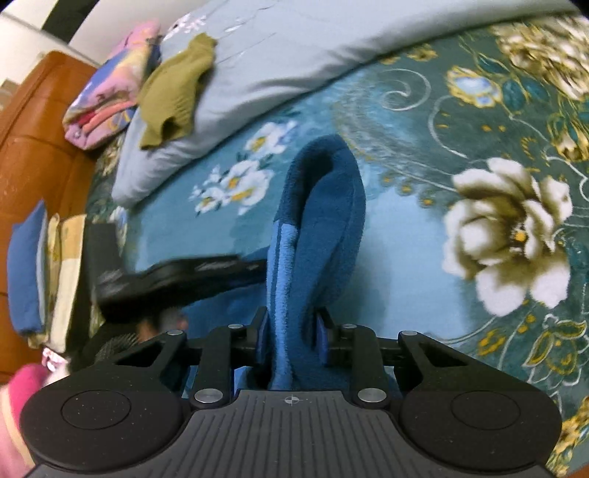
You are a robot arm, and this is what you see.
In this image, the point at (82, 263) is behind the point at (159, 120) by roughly 209 mm.
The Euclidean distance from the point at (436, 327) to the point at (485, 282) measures 64 mm.
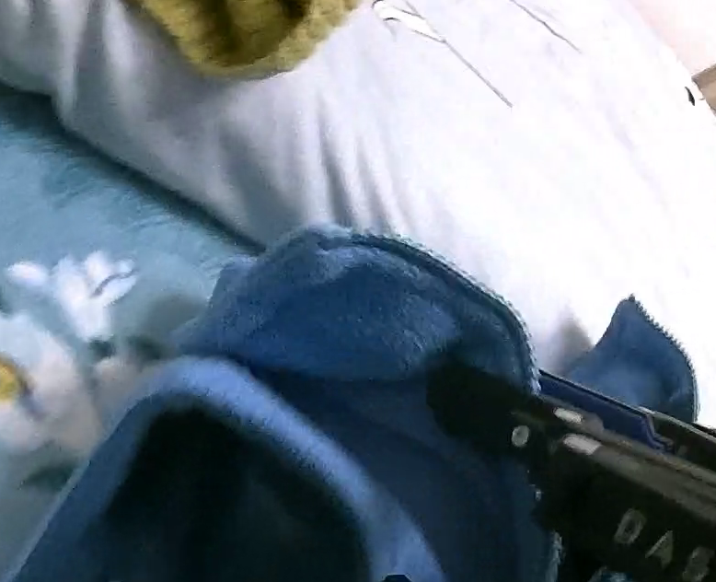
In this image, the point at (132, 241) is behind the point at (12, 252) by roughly 36 mm.
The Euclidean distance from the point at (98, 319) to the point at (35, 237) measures 37 mm.
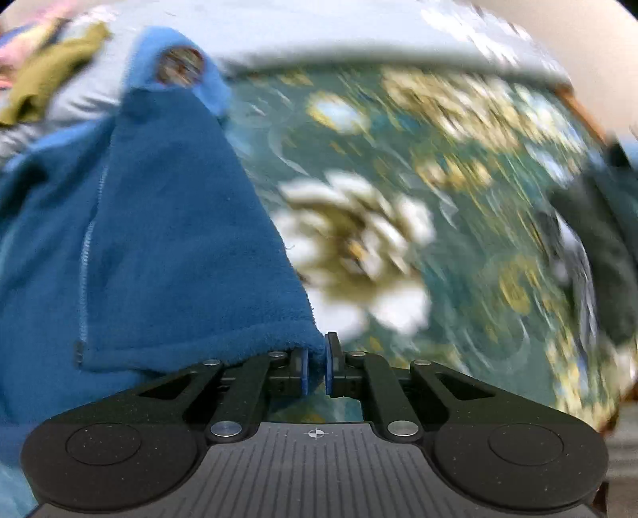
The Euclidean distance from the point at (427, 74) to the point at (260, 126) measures 317 mm.
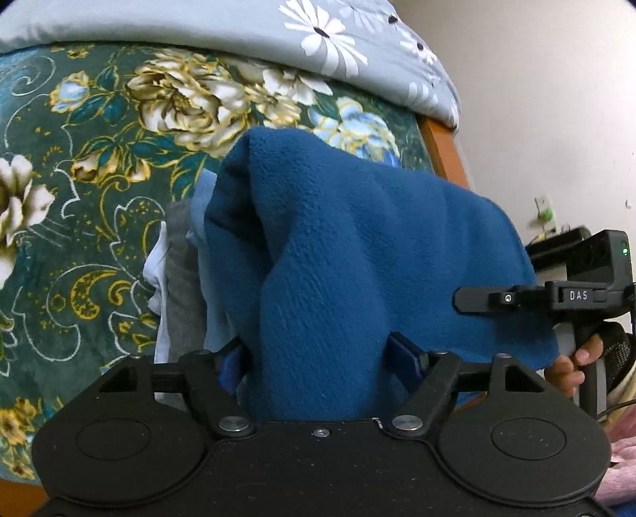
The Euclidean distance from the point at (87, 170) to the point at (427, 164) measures 631 mm.
